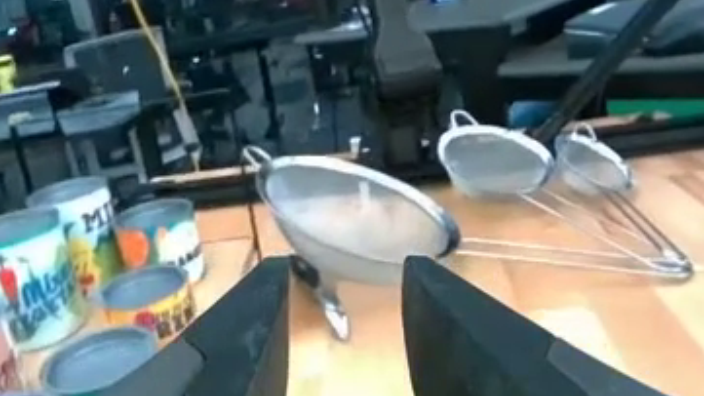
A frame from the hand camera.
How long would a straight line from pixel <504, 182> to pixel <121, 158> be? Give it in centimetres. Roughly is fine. About 255cm.
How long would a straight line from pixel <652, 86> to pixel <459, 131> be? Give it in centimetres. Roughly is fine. About 39cm.
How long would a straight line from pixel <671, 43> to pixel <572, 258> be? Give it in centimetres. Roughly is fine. About 50cm.
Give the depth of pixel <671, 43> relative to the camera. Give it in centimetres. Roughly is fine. 89cm or so.
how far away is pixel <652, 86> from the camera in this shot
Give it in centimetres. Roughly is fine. Roughly 93cm.
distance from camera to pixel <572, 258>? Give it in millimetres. Its depth is about 541mm.
